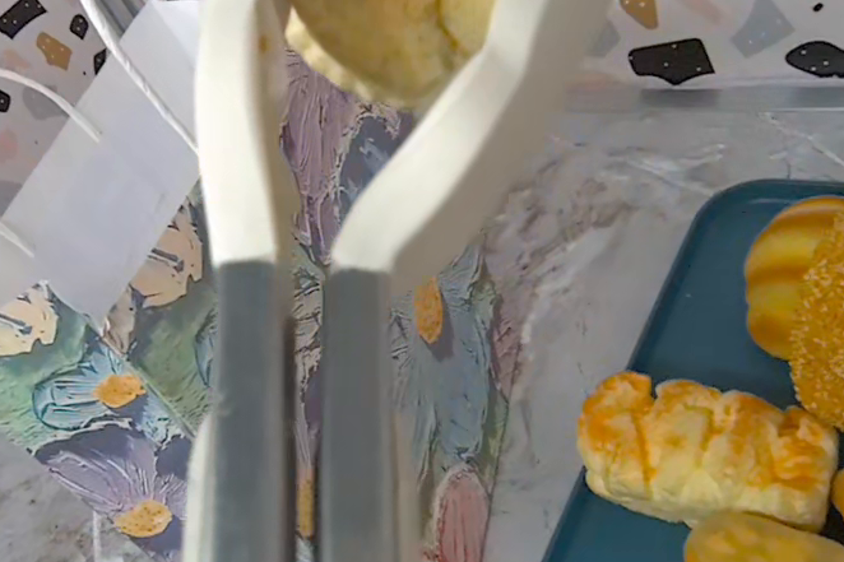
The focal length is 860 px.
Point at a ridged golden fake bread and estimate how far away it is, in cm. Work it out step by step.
Position in the image: (690, 451)
Opposite edges: (690, 523), (718, 391)
Apparent span = sqrt((718 - 690)^2 + (523 - 391)^2) = 135 px
Physical span ≈ 5.9 cm
Distance from the camera = focal length * physical span / apparent span = 860 * 5.9 / 135 = 37.6 cm
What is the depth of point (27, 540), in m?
0.635
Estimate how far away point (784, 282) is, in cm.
42.8
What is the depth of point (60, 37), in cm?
87.4
